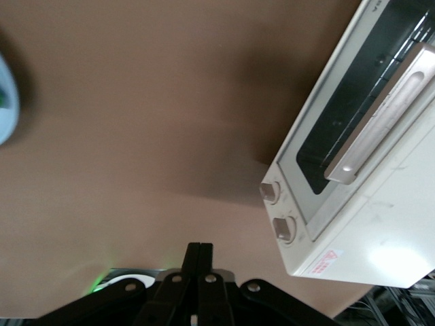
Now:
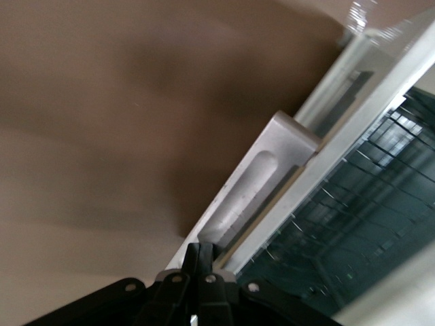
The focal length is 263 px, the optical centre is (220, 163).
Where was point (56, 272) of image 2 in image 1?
[167, 190]
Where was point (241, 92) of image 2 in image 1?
[295, 24]
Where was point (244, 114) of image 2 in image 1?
[299, 44]
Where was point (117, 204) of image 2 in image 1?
[208, 130]
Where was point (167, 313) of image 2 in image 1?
on the gripper
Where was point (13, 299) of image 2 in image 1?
[141, 213]
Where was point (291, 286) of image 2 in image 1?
hidden
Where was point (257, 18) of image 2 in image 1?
out of view
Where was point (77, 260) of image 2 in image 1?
[181, 180]
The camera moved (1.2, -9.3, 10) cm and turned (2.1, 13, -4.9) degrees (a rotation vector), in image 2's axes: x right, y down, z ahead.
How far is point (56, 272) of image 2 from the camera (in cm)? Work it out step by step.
Match in image 1: (167, 190)
Lens distortion: small
Without the rotation = (167, 190) rotated by (-2.1, -13, 4.9) degrees = (98, 195)
Parallax in y = 195 - 272 = -77 px
Pixels from centre = 195 - 163 = 32 px
Depth = (focal length * move down - pixels from centre * move ahead) / parallax = (263 * (-9.3) - 32 * 10) / (-77) = (-2445.9 - 320) / (-77) = -2765.9 / (-77) = 35.9 cm
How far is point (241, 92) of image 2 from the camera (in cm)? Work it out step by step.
Match in image 1: (295, 24)
Lens distortion: small
Without the rotation = (295, 24) rotated by (-2.1, -13, 4.9) degrees = (243, 46)
Parallax in y = 46 - 92 = -46 px
Pixels from centre = 46 - 163 = -117 px
Depth = (focal length * move down - pixels from centre * move ahead) / parallax = (263 * (-9.3) - (-117) * 10) / (-46) = (-2445.9 - (-1170)) / (-46) = -1275.9 / (-46) = 27.7 cm
